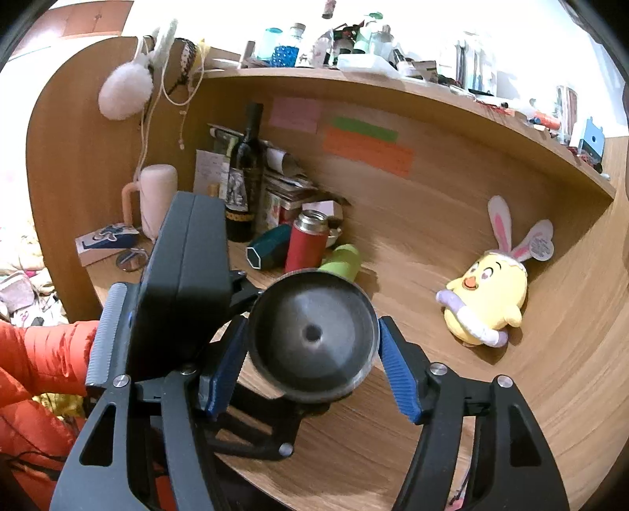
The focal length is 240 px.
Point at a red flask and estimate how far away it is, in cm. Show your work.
Position in the image: (307, 244)
Edge pixels: (290, 239), (326, 247)
Size in pixels = sqrt((326 - 290)**2 + (247 - 239)**2) = 37 px
Actual size ~ 6.2 cm
Distance from the camera = focal length * actual size / size in pixels = 240 * 6.2 / 37 = 40.2 cm
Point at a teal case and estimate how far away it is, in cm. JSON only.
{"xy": [267, 248], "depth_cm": 42.7}
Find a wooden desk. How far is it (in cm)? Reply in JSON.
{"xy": [393, 425], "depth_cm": 23.3}
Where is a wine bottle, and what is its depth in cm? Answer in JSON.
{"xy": [246, 177], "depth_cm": 44.6}
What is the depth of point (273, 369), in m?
0.110
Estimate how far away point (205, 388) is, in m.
0.066
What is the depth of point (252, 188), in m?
0.467
